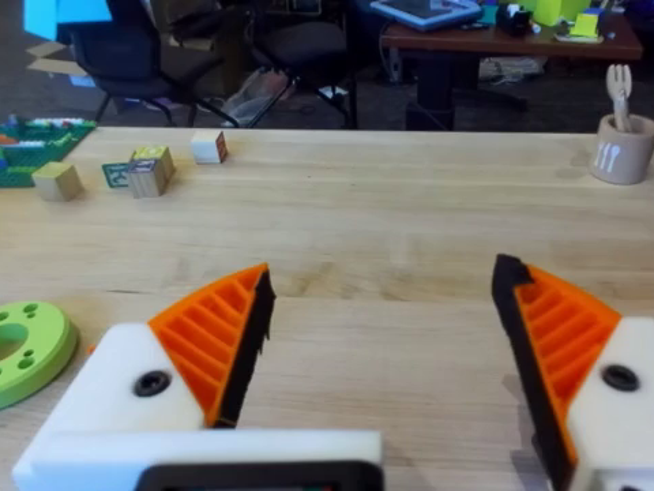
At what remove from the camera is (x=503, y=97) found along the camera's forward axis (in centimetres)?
215.9

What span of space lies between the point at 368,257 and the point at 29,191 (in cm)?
35.1

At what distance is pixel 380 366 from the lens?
0.33m

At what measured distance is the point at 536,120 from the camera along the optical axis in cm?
203.2

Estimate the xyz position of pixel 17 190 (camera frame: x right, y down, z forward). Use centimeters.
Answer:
(-30.5, -5.5, 52.3)

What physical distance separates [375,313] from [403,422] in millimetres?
86

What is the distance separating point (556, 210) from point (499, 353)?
17.0 cm

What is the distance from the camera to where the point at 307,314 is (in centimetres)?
36.8

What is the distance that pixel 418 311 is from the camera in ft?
1.18

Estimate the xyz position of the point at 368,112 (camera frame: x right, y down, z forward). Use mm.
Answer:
(190, -603, 2243)

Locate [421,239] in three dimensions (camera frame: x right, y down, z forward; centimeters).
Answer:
(8.0, -0.5, 41.6)

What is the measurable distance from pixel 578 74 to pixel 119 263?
2512 millimetres

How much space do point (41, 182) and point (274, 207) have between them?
229 mm

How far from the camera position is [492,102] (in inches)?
84.82

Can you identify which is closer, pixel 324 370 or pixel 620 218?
pixel 324 370

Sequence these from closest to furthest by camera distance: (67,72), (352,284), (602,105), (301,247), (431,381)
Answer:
(431,381) → (352,284) → (301,247) → (602,105) → (67,72)

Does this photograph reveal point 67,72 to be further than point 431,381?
Yes

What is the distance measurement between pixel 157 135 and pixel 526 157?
409mm

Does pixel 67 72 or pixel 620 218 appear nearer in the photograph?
pixel 620 218

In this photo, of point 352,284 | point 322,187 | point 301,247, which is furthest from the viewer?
point 322,187

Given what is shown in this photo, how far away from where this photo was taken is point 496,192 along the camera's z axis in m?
0.45

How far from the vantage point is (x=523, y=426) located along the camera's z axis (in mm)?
289

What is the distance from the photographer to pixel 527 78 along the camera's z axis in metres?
2.33
